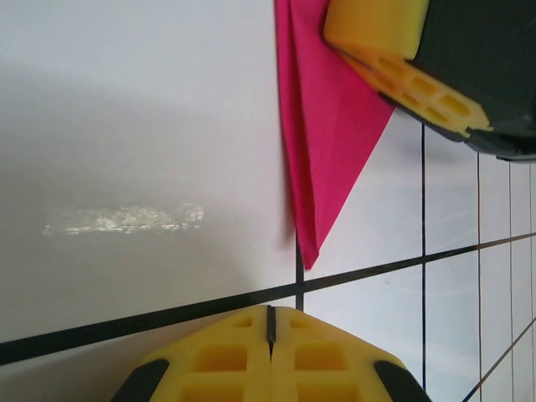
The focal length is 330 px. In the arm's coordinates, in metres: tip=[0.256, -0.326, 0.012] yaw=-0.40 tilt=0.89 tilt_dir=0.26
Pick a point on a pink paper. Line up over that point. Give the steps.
Pink paper: at (333, 117)
Where the gripper would land: (257, 318)
Offset right in the picture ~ 0.035 m
Offset up in the picture ~ 0.067 m
Picture right, in the arm's axes = (cos(yaw), sin(yaw)) = (cos(-0.40), sin(-0.40)) = (0.921, -0.389)
Picture up, in the arm's axes = (-sin(yaw), cos(yaw)) = (0.389, 0.921)
Move = offset right * picture right + offset up * picture up = 0.035 * (0.921, -0.389) + 0.067 * (0.389, 0.921) = (0.058, 0.048) m
Target = tip + move = (0.256, -0.326) + (0.058, 0.048) = (0.314, -0.278) m
Length of the move = sqrt(0.058**2 + 0.048**2) = 0.075 m
Lined up to begin with (within 0.02 m)? 0.075 >= 0.02, so no
